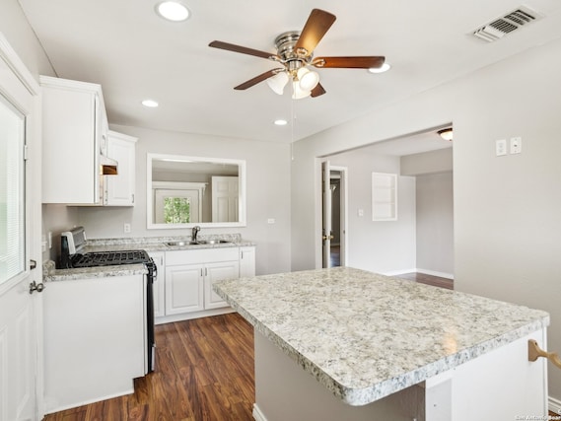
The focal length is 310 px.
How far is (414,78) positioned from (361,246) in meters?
3.61

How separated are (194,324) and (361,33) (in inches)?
131

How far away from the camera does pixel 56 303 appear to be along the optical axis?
6.73ft

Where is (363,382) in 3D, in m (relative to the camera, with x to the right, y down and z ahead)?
(0.19, 0.39, 0.71)

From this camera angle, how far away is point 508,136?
2.15m

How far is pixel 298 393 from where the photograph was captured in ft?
4.71

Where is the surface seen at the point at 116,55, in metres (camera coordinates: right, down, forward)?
(-1.13, -1.07, 2.18)

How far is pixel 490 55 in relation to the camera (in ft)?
6.98

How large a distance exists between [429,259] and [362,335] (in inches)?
225

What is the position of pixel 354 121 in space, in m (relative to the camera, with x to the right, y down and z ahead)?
(0.85, -1.01, 3.56)

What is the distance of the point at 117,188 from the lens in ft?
11.4

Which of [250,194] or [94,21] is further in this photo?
[250,194]

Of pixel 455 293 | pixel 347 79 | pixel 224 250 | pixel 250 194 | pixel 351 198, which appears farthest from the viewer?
pixel 351 198

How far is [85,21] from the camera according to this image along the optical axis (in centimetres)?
178

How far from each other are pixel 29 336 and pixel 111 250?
1759 millimetres

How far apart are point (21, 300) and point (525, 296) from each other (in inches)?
120

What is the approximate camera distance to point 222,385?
7.72 ft

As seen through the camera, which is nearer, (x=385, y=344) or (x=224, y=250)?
(x=385, y=344)

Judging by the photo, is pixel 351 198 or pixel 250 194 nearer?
pixel 250 194

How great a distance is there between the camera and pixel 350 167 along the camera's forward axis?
5.59 meters

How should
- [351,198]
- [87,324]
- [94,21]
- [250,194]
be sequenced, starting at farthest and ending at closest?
[351,198]
[250,194]
[87,324]
[94,21]

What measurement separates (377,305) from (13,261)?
1.76m

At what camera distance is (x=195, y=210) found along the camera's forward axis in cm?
540
